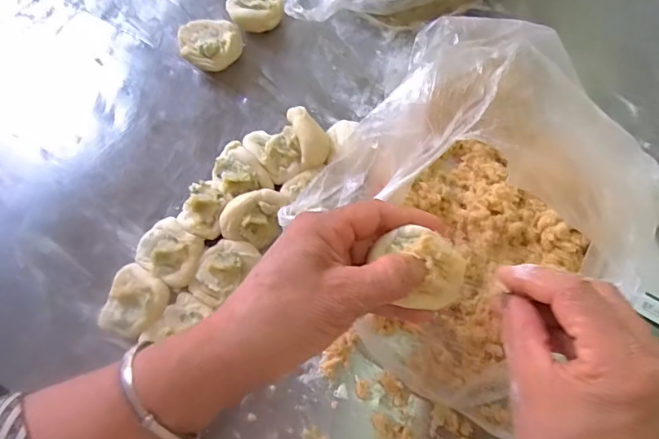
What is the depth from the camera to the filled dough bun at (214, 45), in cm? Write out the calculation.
Opposite edges: (177, 43), (243, 43)
Physical span parallel to the image plane ~ 6.0 cm
Apparent span = 243 - 177 = 66 px
Focal length ~ 460 px
Depth = focal length * physical span / apparent span = 460 * 6.0 / 66 = 41.8 cm
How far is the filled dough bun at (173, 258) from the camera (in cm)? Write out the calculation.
Opposite edges: (141, 238), (193, 276)
Physical span parallel to the image plane ~ 5.1 cm
Apparent span = sqrt((193 - 141)**2 + (276 - 238)**2) = 64 px
Depth = focal length * physical span / apparent span = 460 * 5.1 / 64 = 36.7 cm
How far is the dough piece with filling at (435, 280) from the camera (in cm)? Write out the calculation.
Opposite edges: (367, 262), (465, 262)
Physical span parallel to the image plane ~ 6.1 cm
Apparent span = 465 - 367 = 98 px
Depth = focal length * physical span / apparent span = 460 * 6.1 / 98 = 28.6 cm
